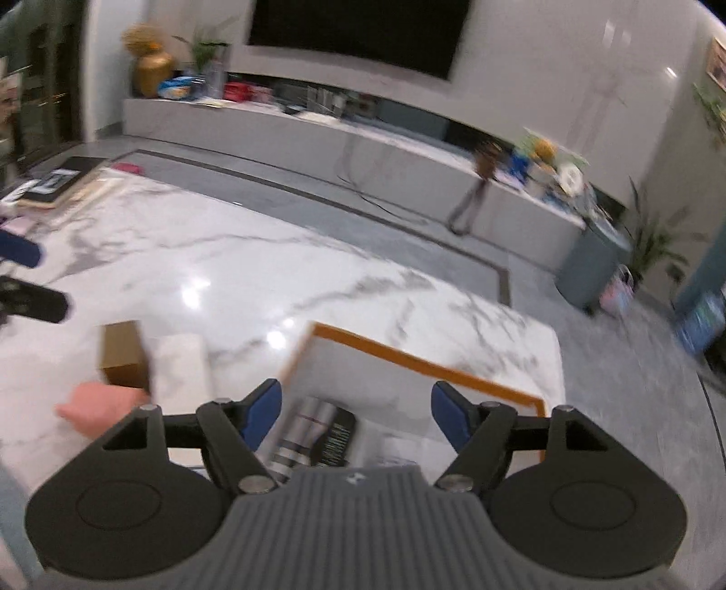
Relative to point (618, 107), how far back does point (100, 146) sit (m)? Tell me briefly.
Close to 0.62 m.

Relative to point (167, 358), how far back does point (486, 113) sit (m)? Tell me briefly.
Close to 1.14 m.

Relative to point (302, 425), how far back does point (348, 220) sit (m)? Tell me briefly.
Close to 1.18 m.

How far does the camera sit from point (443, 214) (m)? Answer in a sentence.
I'd estimate 1.62 m.

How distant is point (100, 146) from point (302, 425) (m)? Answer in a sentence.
It's about 2.64 m.

